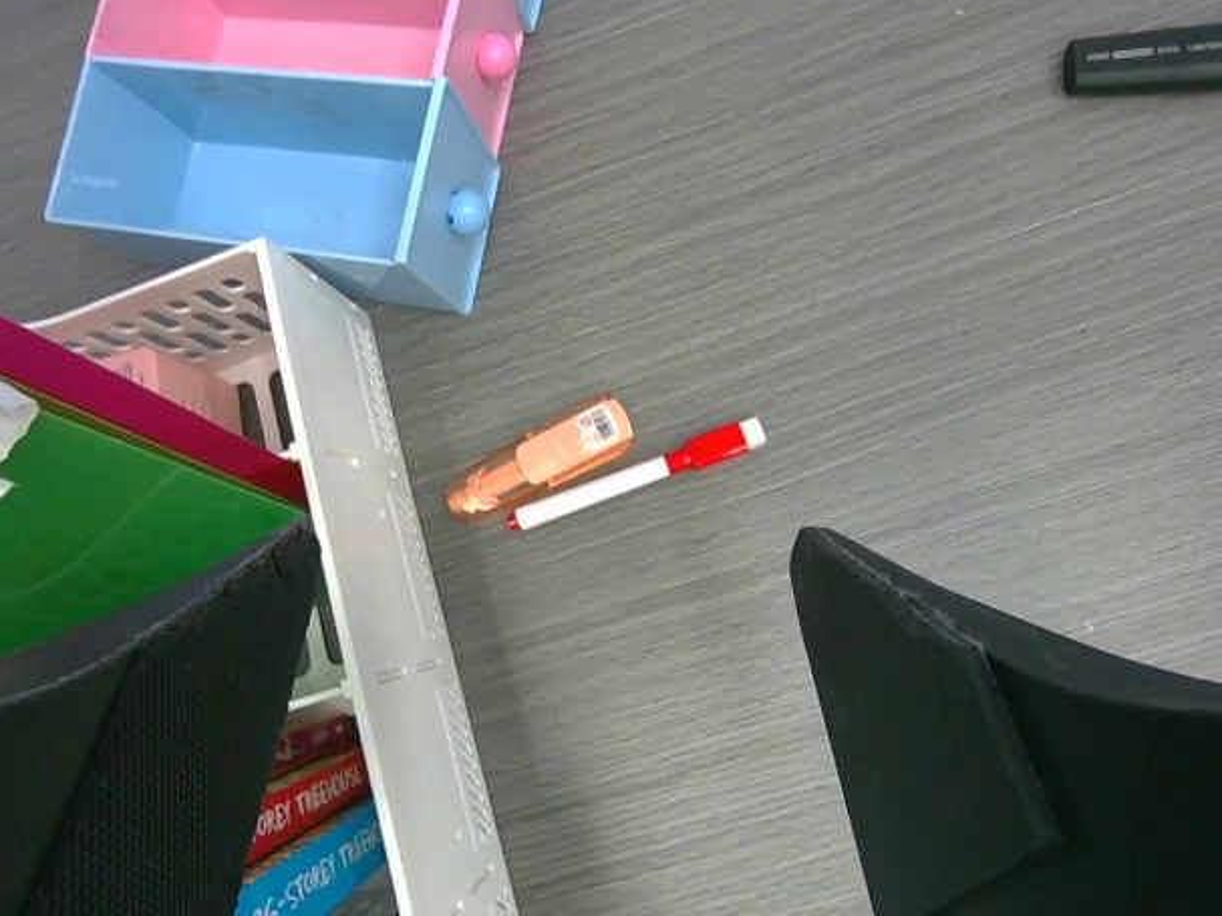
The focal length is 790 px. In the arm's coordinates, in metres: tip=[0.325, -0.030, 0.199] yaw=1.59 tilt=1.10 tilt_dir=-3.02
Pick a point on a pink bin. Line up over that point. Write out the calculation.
Pink bin: at (413, 15)
Going straight down, the gripper lands at: (652, 575)
Error right in the picture ≈ -0.110 m
Error up in the picture ≈ 0.270 m
Picture right, in the arm's axes = (cos(yaw), sin(yaw)) = (cos(1.59), sin(1.59)) = (-0.019, 1.000)
Picture up, in the arm's axes = (-sin(yaw), cos(yaw)) = (-1.000, -0.019)
Move = error right × picture right + error up × picture up = -0.110 × (-0.019, 1.000) + 0.270 × (-1.000, -0.019) = (-0.268, -0.115) m
Goal = tip + move = (0.325, -0.030) + (-0.268, -0.115) = (0.057, -0.145) m
Length of the move = √((-0.268)² + (-0.115)²) = 0.292 m
Lined up before the move (within 0.02 m)? 0.292 ≥ 0.02, so no
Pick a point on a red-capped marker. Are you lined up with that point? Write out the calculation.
Red-capped marker: at (731, 441)
Going straight down, the gripper lands at: (652, 575)
Error right in the picture ≈ 0.034 m
Error up in the picture ≈ 0.052 m
Picture right, in the arm's axes = (cos(yaw), sin(yaw)) = (cos(1.59), sin(1.59)) = (-0.019, 1.000)
Picture up, in the arm's axes = (-sin(yaw), cos(yaw)) = (-1.000, -0.019)
Move = error right × picture right + error up × picture up = 0.034 × (-0.019, 1.000) + 0.052 × (-1.000, -0.019) = (-0.053, 0.033) m
Goal = tip + move = (0.325, -0.030) + (-0.053, 0.033) = (0.272, 0.003) m
Length of the move = √((-0.053)² + 0.033²) = 0.062 m
Lined up (within 0.02 m)? 0.062 ≥ 0.02, so no
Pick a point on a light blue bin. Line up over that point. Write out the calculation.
Light blue bin: at (190, 162)
Going straight down, the gripper lands at: (652, 575)
Error right in the picture ≈ -0.232 m
Error up in the picture ≈ 0.210 m
Picture right, in the arm's axes = (cos(yaw), sin(yaw)) = (cos(1.59), sin(1.59)) = (-0.019, 1.000)
Picture up, in the arm's axes = (-sin(yaw), cos(yaw)) = (-1.000, -0.019)
Move = error right × picture right + error up × picture up = -0.232 × (-0.019, 1.000) + 0.210 × (-1.000, -0.019) = (-0.206, -0.236) m
Goal = tip + move = (0.325, -0.030) + (-0.206, -0.236) = (0.119, -0.266) m
Length of the move = √((-0.206)² + (-0.236)²) = 0.313 m
Lined up before the move (within 0.02 m)? 0.313 ≥ 0.02, so no
